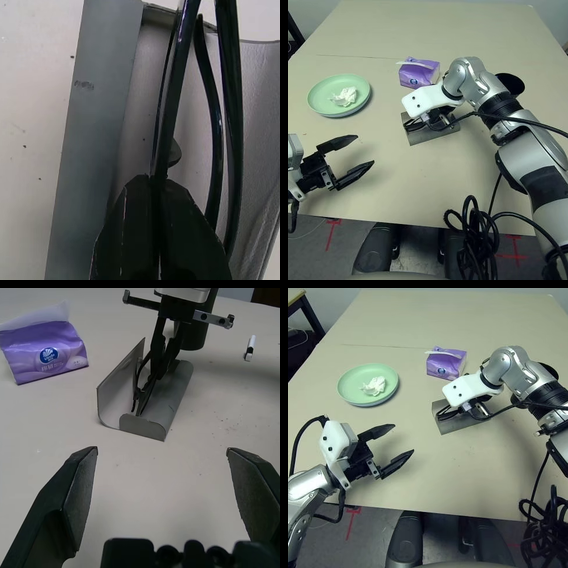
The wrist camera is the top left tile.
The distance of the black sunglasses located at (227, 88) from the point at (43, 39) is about 7.8 centimetres.
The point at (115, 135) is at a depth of 12.8 centimetres.
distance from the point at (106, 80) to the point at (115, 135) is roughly 2.1 centimetres
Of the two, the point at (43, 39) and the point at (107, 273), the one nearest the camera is the point at (107, 273).
